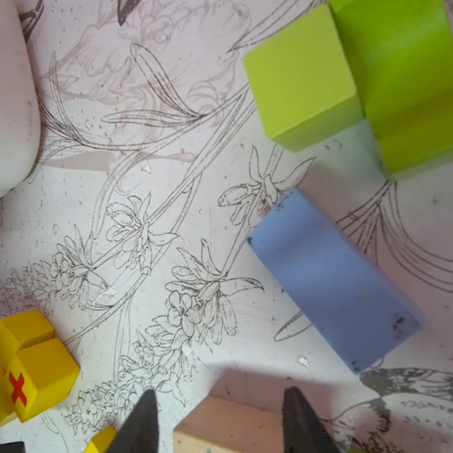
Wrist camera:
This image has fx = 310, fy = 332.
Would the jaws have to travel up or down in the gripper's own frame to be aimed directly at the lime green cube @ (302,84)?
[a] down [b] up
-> [b] up
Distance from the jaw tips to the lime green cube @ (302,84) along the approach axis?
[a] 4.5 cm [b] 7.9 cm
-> [a] 4.5 cm
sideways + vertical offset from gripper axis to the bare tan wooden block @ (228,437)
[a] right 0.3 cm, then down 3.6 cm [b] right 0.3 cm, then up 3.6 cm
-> [a] right 0.3 cm, then down 3.6 cm
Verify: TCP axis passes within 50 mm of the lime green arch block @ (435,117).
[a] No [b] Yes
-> [a] No
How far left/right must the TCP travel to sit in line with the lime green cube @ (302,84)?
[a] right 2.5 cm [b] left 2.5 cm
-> [a] right 2.5 cm
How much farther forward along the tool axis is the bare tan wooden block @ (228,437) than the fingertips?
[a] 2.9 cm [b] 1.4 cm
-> [b] 1.4 cm
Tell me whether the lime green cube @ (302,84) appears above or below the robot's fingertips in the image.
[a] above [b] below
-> [a] above
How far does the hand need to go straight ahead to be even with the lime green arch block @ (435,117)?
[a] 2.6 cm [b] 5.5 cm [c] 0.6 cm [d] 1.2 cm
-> [a] 2.6 cm
